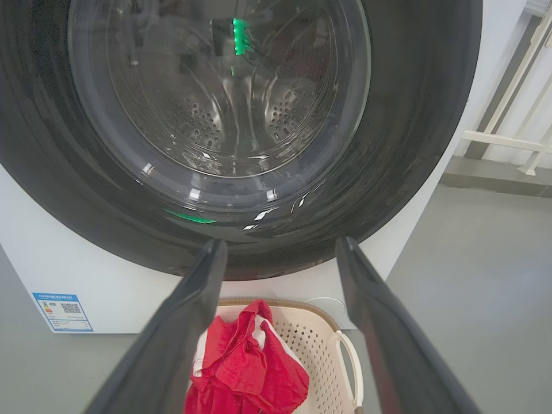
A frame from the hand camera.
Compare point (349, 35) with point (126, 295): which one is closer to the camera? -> point (349, 35)
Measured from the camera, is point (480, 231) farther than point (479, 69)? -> yes
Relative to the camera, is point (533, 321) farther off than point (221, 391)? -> yes
